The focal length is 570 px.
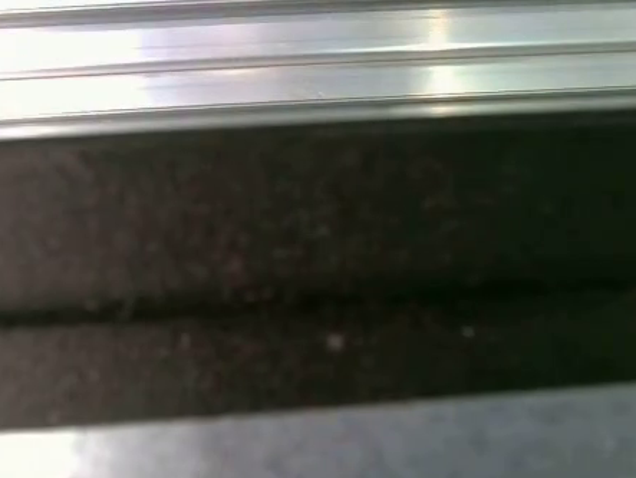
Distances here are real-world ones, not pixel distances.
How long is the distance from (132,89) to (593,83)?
174 mm

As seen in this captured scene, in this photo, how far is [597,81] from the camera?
0.729 ft

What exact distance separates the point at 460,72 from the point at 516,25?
0.094ft

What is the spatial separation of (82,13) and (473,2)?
14.7 cm

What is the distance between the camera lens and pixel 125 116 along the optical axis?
202 mm

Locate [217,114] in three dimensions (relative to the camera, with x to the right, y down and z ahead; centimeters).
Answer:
(-3.7, -4.6, 20.6)

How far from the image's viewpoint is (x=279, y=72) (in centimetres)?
21.0

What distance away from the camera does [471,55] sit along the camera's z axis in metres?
0.22

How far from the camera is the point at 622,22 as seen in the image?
22.4 cm

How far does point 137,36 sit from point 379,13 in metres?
0.09

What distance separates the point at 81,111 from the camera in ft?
0.66

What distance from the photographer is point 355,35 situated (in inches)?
8.38

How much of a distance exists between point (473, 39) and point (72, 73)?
151 mm

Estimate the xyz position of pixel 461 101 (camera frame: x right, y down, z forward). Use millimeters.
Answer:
(53, -52, 216)

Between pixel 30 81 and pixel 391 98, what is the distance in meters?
0.13

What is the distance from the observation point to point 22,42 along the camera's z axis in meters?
0.20

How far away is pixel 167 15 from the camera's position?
20.5 cm

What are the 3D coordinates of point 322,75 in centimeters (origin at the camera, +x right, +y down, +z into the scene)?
(0.1, -6.1, 21.2)

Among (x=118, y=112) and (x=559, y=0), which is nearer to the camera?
(x=118, y=112)
